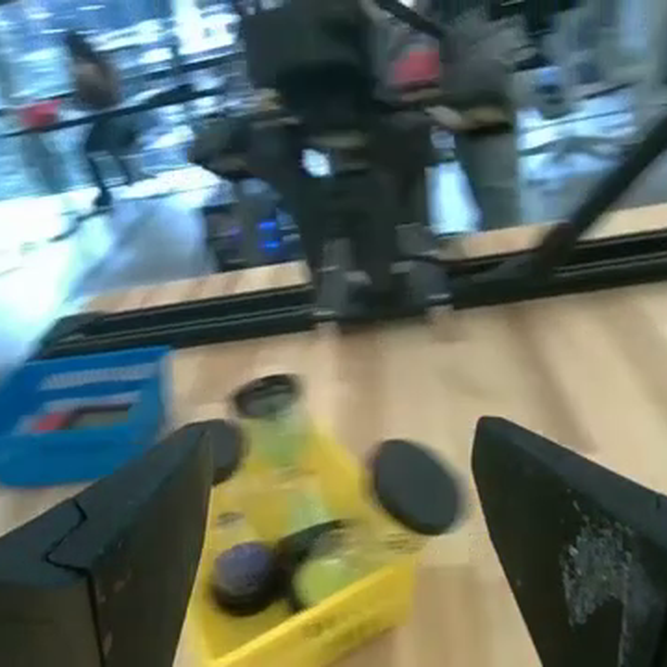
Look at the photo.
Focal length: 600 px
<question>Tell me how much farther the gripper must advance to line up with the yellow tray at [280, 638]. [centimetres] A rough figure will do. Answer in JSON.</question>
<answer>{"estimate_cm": 10}</answer>
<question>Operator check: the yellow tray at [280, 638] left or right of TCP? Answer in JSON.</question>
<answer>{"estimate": "left"}</answer>
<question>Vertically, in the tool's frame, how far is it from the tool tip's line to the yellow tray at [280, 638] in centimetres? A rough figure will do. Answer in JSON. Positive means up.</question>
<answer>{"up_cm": -15}</answer>
